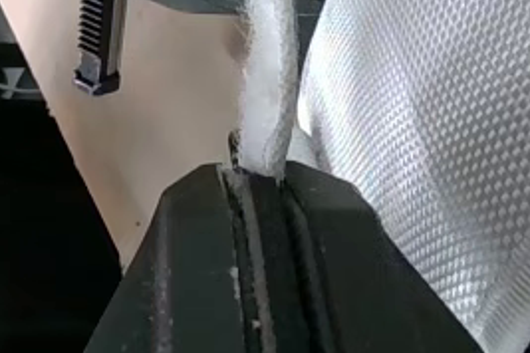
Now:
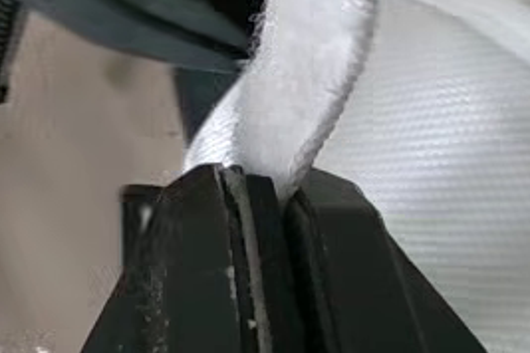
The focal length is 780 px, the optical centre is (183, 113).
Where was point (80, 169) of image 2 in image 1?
[213, 147]
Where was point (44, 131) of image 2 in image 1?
[177, 114]
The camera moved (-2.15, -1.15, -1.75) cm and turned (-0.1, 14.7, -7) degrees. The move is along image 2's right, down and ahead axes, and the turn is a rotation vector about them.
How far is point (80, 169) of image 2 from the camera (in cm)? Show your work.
Same point in image 1: (213, 147)
Lens distortion: small
Without the rotation = (213, 147) rotated by (0.1, -14.7, 7) degrees = (6, 137)
Shift in x = 6 − 80 = -74 px
Pixels from centre = 6 − 183 = -177 px
Depth = (focal length × move right − pixels from centre × move ahead) / shift = (780 × (-2.15) − (-177) × (-1.75)) / (-74) = (-1677 − 309.75) / (-74) = -1986.75 / (-74) = 26.8 cm
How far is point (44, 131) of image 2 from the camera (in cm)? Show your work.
Same point in image 1: (177, 114)
Lens distortion: small
Without the rotation = (177, 114) rotated by (0.1, -14.7, 7) degrees = (-28, 99)
Shift in x = -28 − 44 = -72 px
Pixels from centre = -28 − 183 = -211 px
Depth = (focal length × move right − pixels from centre × move ahead) / shift = (780 × (-2.15) − (-211) × (-1.75)) / (-72) = (-1677 − 369.25) / (-72) = -2046.25 / (-72) = 28.4 cm
